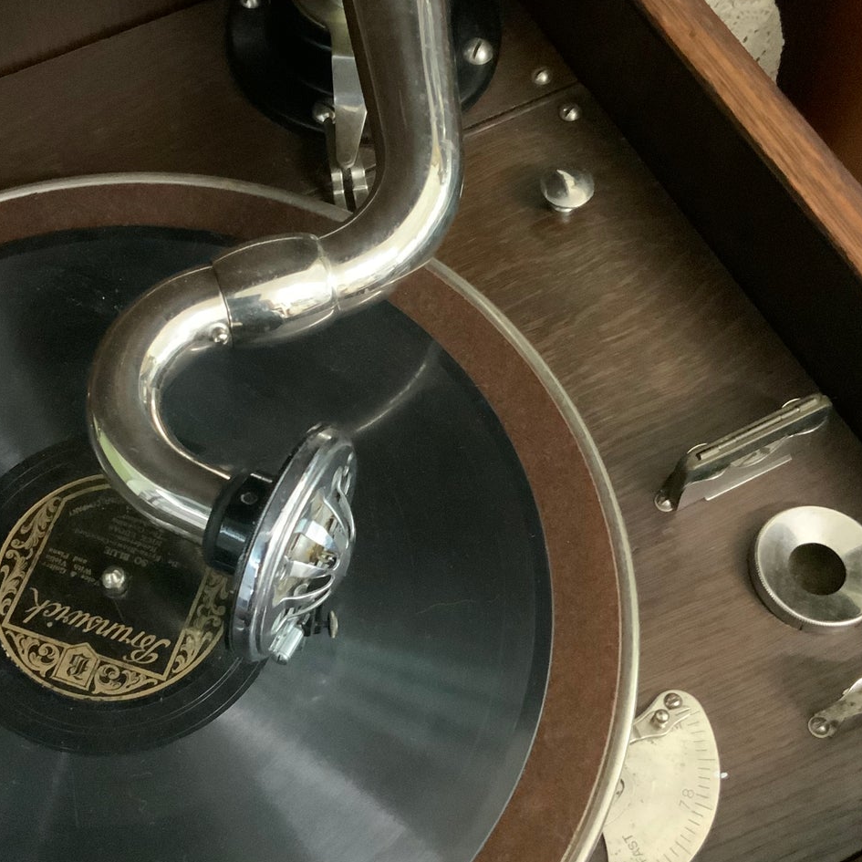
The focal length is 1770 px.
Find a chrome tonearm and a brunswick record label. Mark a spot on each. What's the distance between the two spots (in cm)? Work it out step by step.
Chrome tonearm: at (299, 292), depth ≈ 46.2 cm
Brunswick record label: at (102, 597), depth ≈ 49.8 cm
Difference across the image ≈ 10.0 cm
Depth difference = 49.8 - 46.2 = 3.6 cm
Straight-line distance = sqrt(difference across the image^2 + depth difference^2) = sqrt(10.0^2 + 3.6^2) = 10.6 cm
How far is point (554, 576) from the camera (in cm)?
49.3
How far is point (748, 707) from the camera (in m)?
0.486
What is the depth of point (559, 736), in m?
0.473
